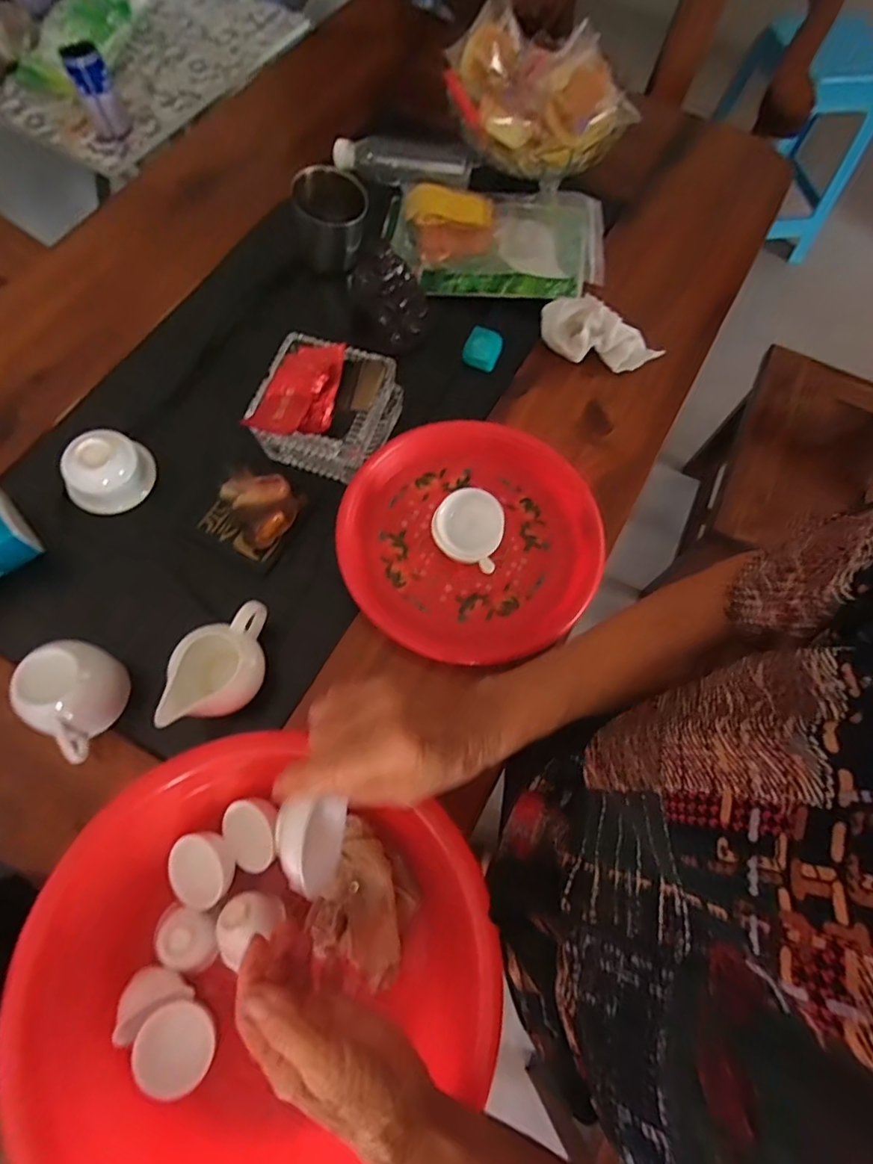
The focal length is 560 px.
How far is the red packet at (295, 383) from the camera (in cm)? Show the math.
Edges: (244, 419), (332, 419)
Physical span ~ 8.9 cm
Apparent span = 332 - 244 = 88 px
Depth = focal length * physical span / apparent span = 560 * 8.9 / 88 = 56.6 cm
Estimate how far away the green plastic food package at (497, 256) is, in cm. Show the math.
Edges: (383, 234), (602, 245)
Physical span ~ 27.8 cm
Apparent span = sqrt((602 - 383)**2 + (245 - 234)**2) = 219 px
Depth = focal length * physical span / apparent span = 560 * 27.8 / 219 = 71.1 cm
